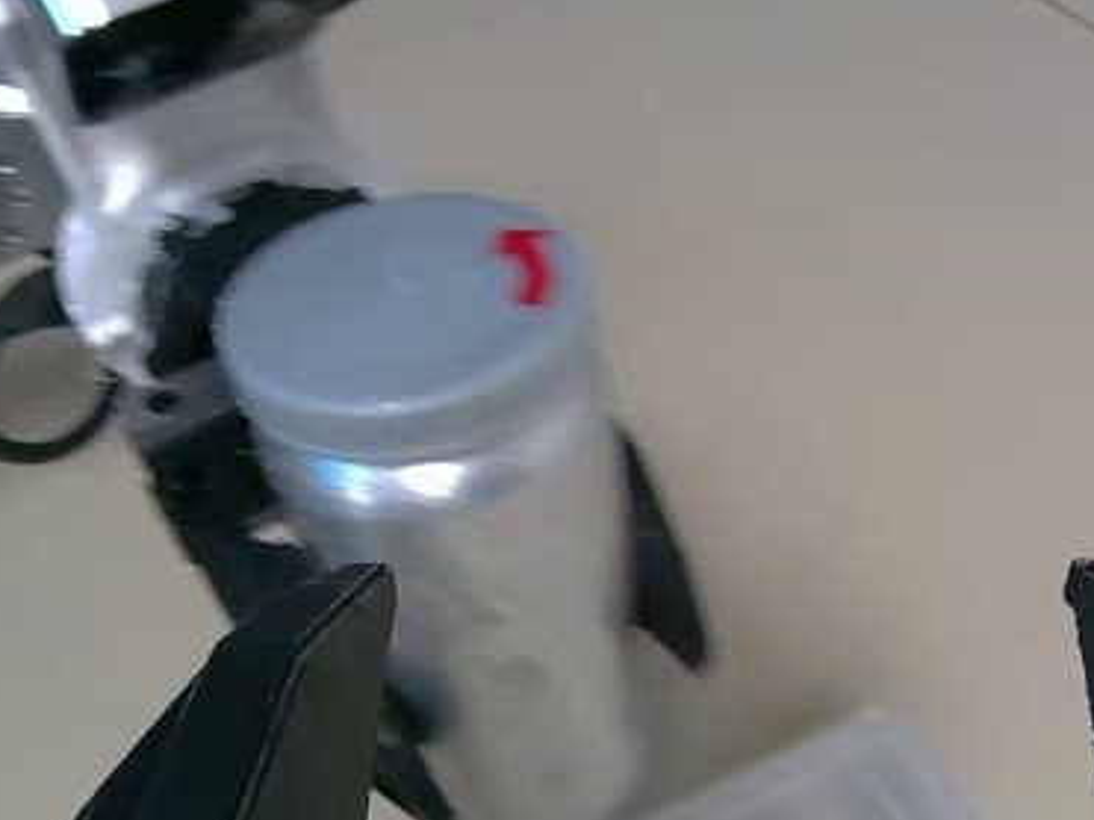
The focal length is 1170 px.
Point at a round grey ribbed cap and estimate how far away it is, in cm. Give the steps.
Pixel: (402, 328)
Endpoints: (221, 359), (590, 297)
Size in pixels = sqrt((590 - 221)**2 + (359 - 297)**2) = 374 px
Physical size ~ 4.4 cm
Depth = focal length * physical size / size in pixels = 1170 * 4.4 / 374 = 13.8 cm
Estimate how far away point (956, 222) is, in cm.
47.4
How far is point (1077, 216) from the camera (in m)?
0.473
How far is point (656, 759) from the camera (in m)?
0.298
